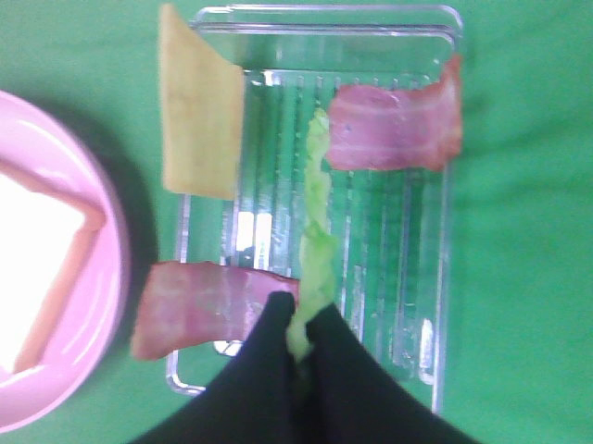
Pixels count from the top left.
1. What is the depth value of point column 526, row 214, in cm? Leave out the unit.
25.3
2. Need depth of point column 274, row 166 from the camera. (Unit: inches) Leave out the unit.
10.8
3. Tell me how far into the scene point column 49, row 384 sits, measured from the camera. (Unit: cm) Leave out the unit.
27.3
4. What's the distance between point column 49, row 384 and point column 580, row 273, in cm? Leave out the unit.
30.3
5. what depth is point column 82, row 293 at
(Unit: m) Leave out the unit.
0.272
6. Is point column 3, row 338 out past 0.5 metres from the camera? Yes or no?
No.
